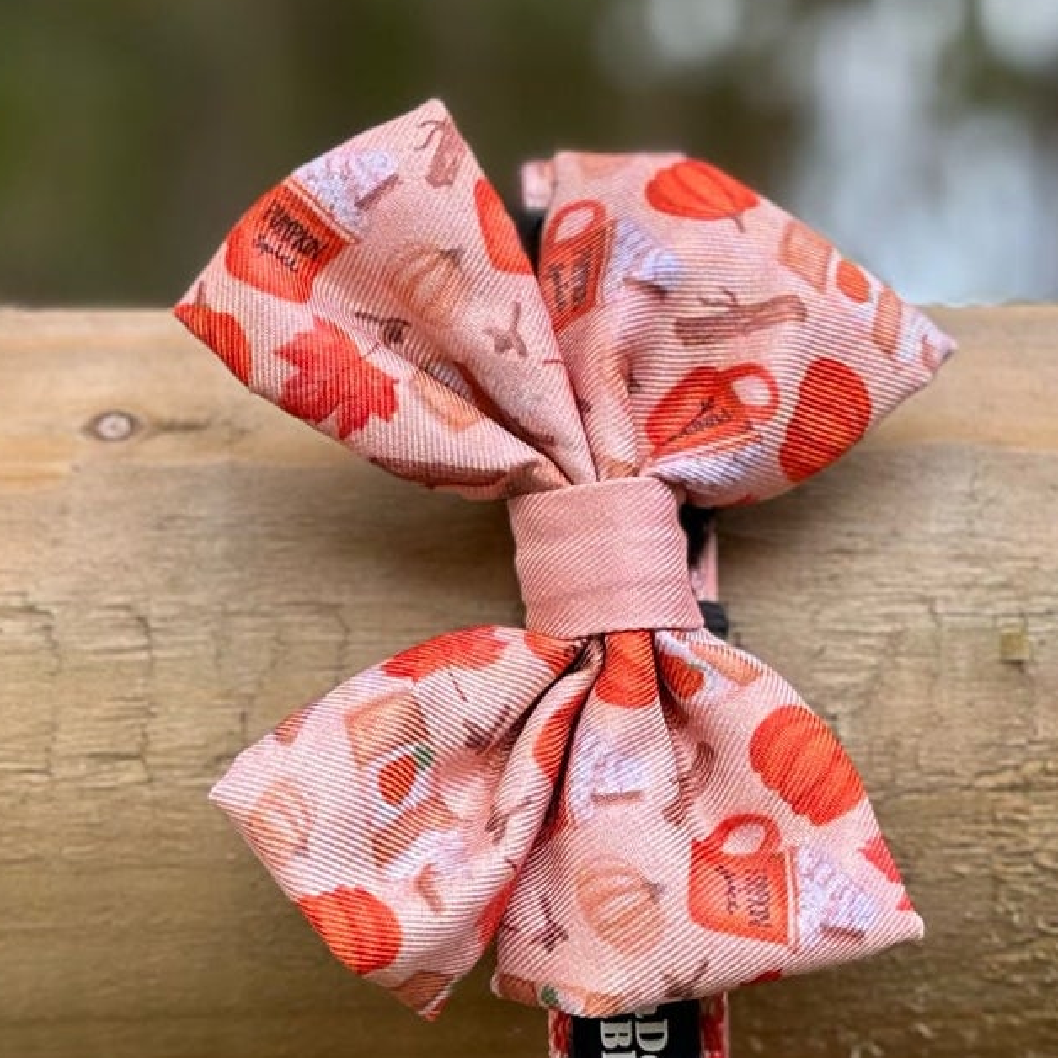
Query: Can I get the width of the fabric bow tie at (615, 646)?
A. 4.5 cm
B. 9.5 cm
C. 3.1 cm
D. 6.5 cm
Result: B. 9.5 cm
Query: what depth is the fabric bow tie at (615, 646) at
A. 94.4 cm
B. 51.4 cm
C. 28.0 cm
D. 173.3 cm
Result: B. 51.4 cm
